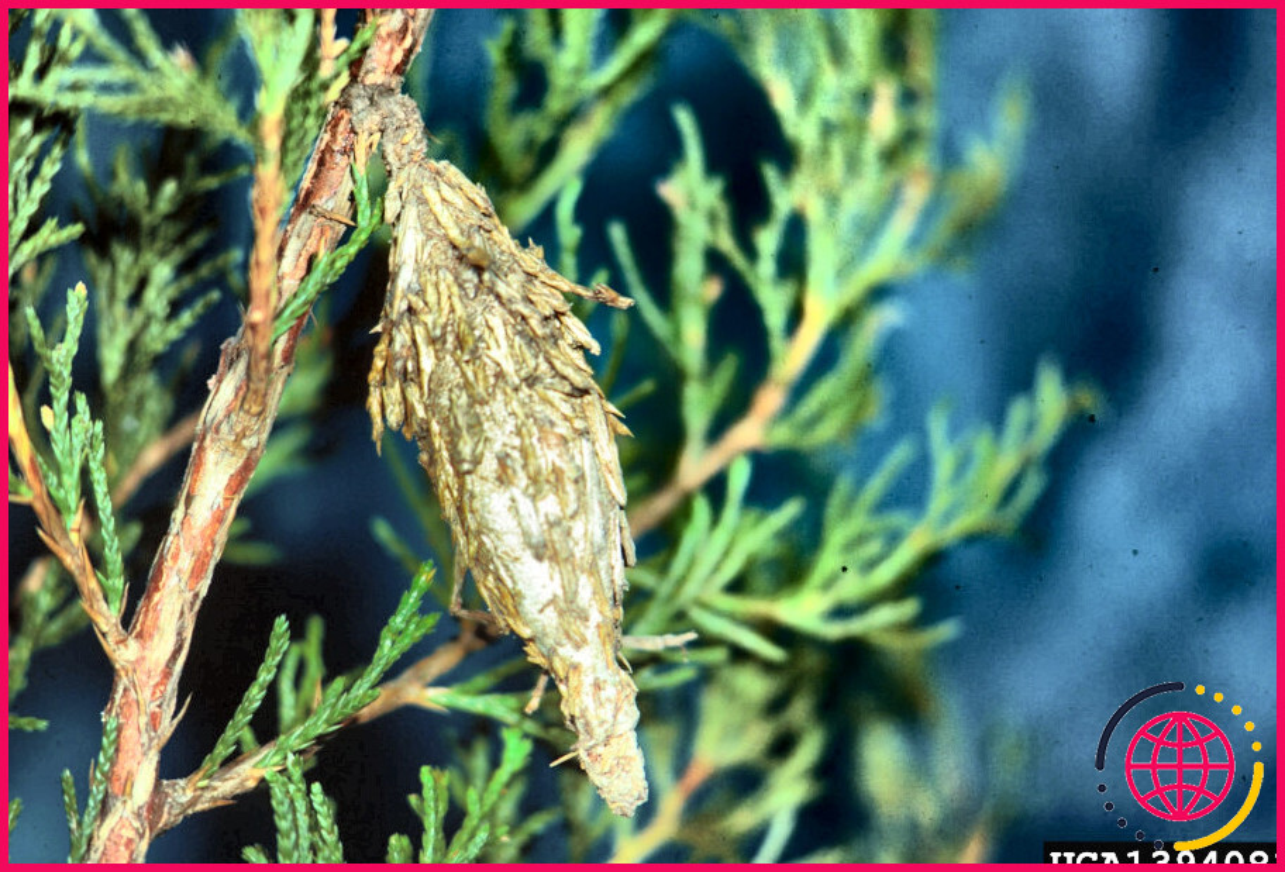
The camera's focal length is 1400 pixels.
real length of the dried plant debris on bag?
A: 0.043 m
B: 0.006 m
C: 0.011 m
D: 0.022 m
Answer: A: 0.043 m
I'm curious how wide the bare woody stem at (226, 475) is. (Unit: meters)
Answer: 0.003 m.
